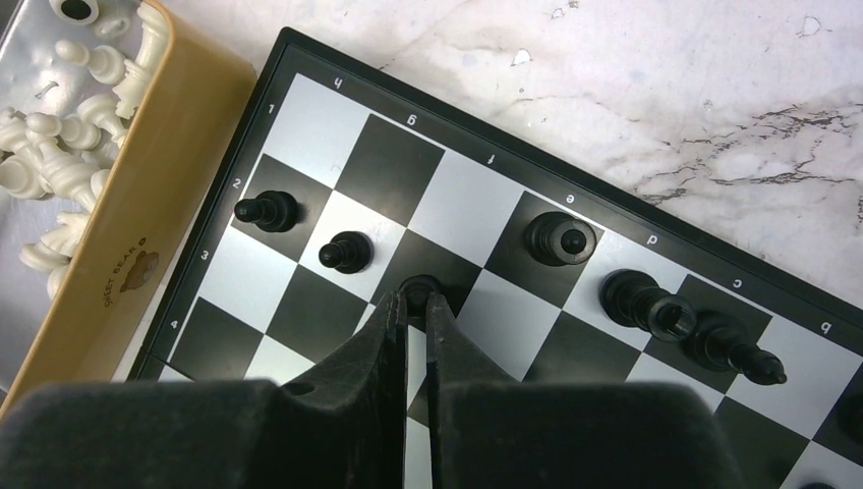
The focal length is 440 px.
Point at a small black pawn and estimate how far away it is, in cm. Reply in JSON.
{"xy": [271, 211], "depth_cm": 16.1}
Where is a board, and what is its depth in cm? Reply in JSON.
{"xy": [397, 170], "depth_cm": 16.3}
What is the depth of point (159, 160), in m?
0.155
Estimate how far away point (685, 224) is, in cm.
15.2
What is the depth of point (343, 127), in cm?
16.5
